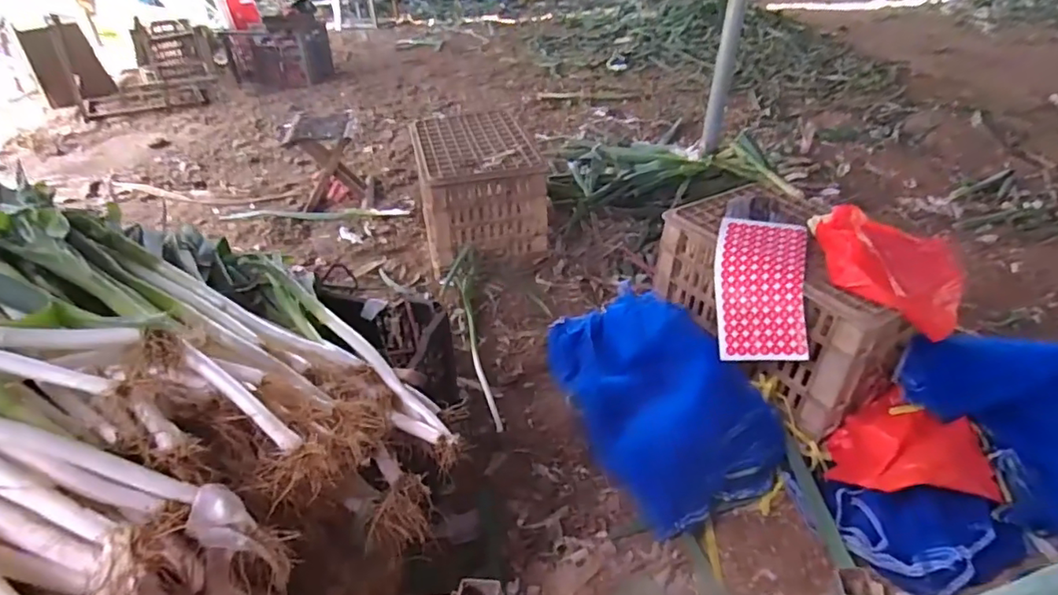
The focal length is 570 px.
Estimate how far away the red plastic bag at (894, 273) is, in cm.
107.9
